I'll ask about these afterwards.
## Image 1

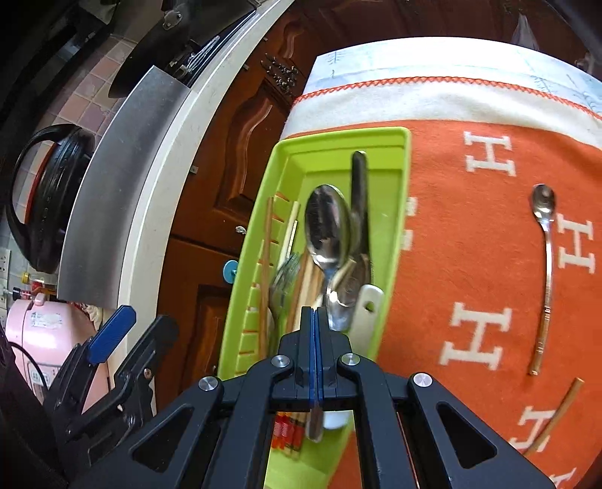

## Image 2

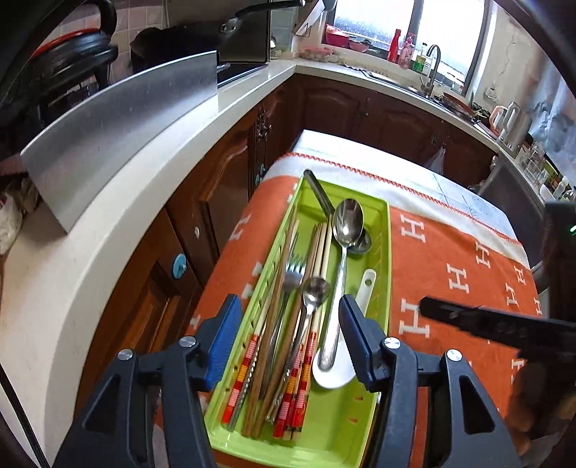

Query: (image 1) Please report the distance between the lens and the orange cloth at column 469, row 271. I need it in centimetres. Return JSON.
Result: {"answer_cm": 13.7}
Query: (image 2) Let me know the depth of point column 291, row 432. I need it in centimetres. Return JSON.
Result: {"answer_cm": 13.9}
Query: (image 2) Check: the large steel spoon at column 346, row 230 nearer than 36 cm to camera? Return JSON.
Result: {"answer": true}
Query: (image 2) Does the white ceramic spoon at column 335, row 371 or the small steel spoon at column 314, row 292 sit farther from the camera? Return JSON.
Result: {"answer": "small steel spoon"}
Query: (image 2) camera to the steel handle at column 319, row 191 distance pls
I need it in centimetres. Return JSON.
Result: {"answer_cm": 27.2}
